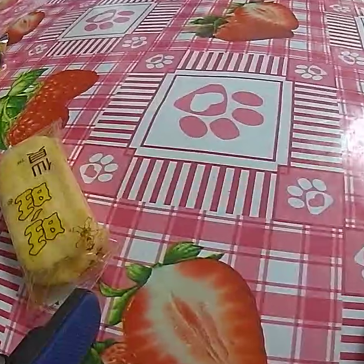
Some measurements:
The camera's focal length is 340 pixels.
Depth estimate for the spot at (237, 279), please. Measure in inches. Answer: Around 4.5 inches.
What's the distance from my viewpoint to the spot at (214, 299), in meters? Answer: Around 0.111 meters.
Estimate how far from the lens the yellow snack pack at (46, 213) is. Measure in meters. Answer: Around 0.126 meters.
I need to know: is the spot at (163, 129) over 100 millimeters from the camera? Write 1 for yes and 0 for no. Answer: 1
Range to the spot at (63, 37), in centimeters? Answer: Around 26.3 centimeters.
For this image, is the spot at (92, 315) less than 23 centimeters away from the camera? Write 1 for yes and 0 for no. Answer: 1
